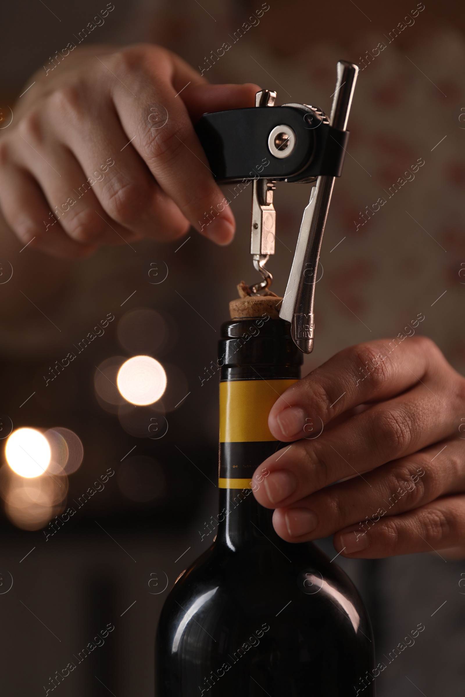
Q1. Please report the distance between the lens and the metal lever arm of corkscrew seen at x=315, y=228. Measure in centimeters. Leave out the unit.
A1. 28.2

